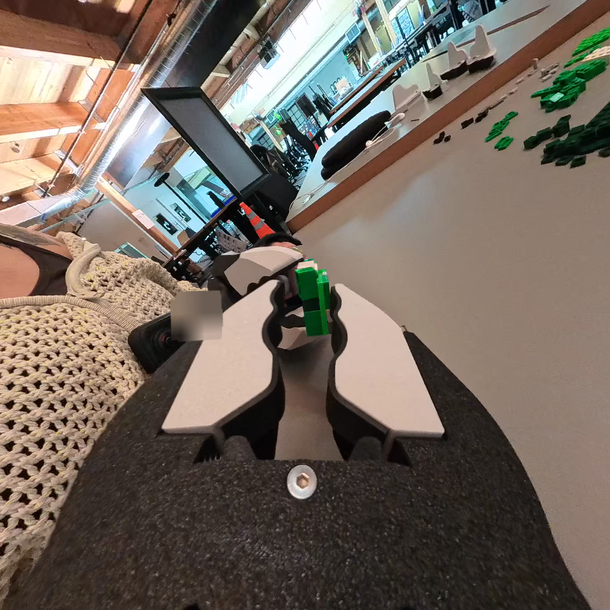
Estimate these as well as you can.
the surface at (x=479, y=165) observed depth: 11.6 inches
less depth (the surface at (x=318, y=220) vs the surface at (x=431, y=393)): The surface at (x=431, y=393)
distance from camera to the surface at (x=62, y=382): 6.8 inches
